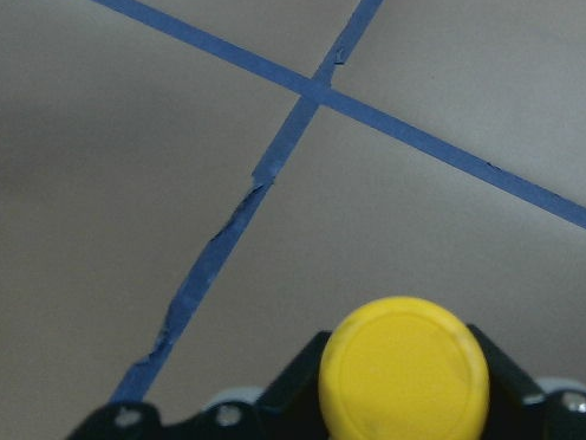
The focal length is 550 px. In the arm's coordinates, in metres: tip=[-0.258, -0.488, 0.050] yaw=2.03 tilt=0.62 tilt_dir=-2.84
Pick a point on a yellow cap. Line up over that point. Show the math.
Yellow cap: at (404, 368)
Where the gripper would land: (394, 358)
Offset right in the image ≈ -0.006 m
Offset up in the image ≈ -0.009 m
Image right, in the arm's axes = (cos(yaw), sin(yaw)) = (cos(2.03), sin(2.03)) = (-0.443, 0.896)
Image up, in the arm's axes = (-sin(yaw), cos(yaw)) = (-0.896, -0.443)
Move = offset right × image right + offset up × image up = -0.006 × (-0.443, 0.896) + (-0.009) × (-0.896, -0.443) = (0.011, -0.001) m
New position = tip + move = (-0.258, -0.488) + (0.011, -0.001) = (-0.247, -0.489) m
Length of the move = √(0.011² + (-0.001)²) = 0.011 m
Lined up before moving (within 0.02 m)? 0.011 < 0.02, so yes
